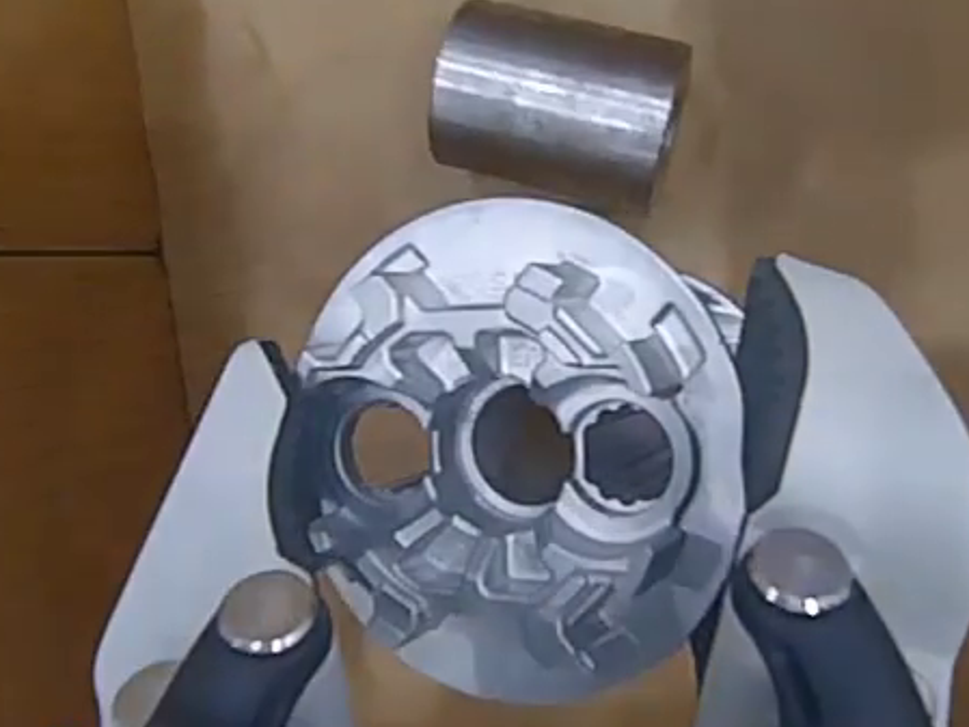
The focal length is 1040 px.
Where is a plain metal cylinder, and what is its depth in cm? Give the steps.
Position in the image: (560, 108)
Endpoints: (433, 75), (677, 133)
Span in pixels = √((677 − 433)² + (133 − 75)²) = 251 px
Physical span ≈ 5.1 cm
Distance = focal length × physical span ÷ span in pixels = 1040 × 5.1 ÷ 251 = 21.1 cm
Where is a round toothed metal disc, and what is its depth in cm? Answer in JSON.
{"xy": [506, 477], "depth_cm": 12.2}
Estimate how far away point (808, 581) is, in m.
0.086
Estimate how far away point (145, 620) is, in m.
0.093
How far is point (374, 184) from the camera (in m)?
0.259
